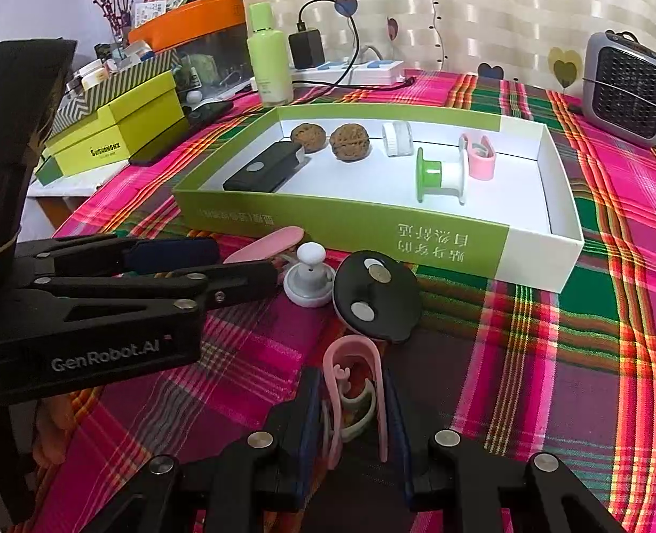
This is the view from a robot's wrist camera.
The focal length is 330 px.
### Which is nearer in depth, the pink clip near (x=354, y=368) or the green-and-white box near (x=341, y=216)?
the pink clip

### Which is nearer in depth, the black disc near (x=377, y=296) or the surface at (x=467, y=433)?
the surface at (x=467, y=433)

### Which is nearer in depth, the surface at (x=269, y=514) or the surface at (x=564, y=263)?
the surface at (x=269, y=514)

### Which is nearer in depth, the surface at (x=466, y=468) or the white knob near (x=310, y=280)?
the surface at (x=466, y=468)

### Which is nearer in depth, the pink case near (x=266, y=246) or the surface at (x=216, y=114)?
the pink case near (x=266, y=246)

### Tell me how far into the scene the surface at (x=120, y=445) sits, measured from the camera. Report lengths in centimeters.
roughly 11.7 cm

